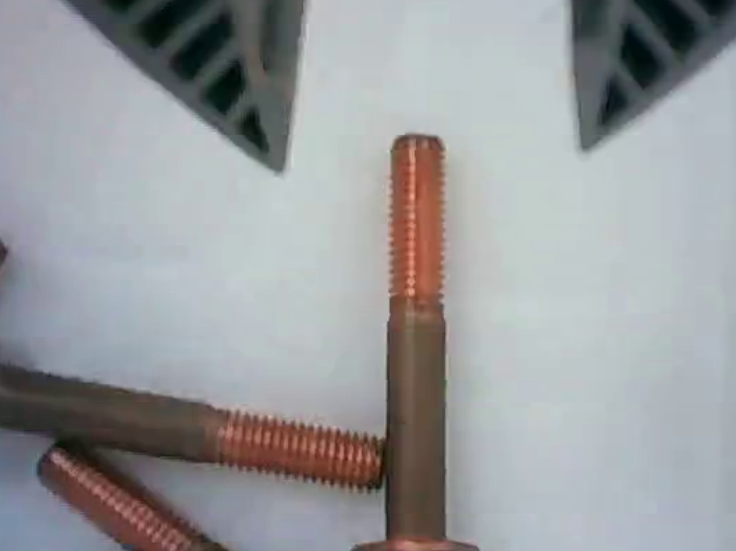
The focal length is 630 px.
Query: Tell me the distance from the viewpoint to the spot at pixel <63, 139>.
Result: 23.6 centimetres
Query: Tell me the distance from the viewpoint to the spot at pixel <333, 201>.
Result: 23.6 centimetres
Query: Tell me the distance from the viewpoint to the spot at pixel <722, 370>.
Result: 22.9 centimetres
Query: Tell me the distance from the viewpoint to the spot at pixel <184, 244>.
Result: 23.7 centimetres
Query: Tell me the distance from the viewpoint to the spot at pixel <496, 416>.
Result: 23.4 centimetres
